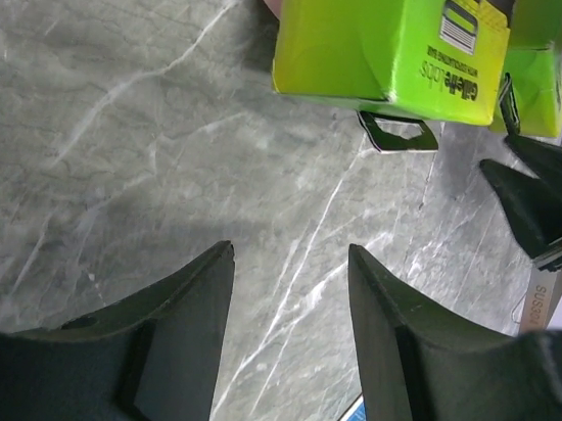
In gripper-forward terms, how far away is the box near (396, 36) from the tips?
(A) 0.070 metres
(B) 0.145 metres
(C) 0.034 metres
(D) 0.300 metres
C
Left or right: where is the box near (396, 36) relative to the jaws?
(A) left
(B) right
B
